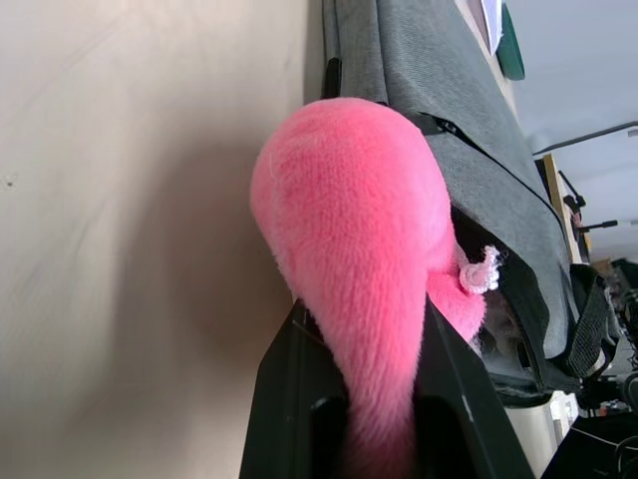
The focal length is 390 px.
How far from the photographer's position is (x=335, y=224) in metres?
0.063

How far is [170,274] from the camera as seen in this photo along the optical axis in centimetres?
9.6

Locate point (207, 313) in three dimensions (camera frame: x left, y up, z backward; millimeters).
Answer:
(29, -20, -100)

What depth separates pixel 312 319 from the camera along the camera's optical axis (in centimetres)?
6.6

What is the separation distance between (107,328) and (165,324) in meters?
0.013

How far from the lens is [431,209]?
0.248 ft

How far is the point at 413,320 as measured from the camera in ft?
0.198

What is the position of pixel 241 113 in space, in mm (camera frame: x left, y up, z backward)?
(27, 42, -133)

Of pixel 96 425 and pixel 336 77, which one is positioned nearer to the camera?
pixel 96 425

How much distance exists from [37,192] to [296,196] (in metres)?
0.055

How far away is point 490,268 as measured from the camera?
0.367 feet

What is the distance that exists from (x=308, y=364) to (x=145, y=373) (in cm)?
4.7

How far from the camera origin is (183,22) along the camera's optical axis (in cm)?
12.4

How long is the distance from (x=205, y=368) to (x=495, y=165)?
14.9 cm

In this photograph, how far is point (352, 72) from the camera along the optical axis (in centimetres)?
16.3

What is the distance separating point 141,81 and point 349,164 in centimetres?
7.3

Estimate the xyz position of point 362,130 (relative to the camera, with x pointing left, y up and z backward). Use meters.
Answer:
(-0.007, 0.019, -0.072)

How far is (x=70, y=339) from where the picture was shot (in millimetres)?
78

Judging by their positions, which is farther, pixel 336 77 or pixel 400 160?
pixel 336 77

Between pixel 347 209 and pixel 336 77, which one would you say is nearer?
pixel 347 209

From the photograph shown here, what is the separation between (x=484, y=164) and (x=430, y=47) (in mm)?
60
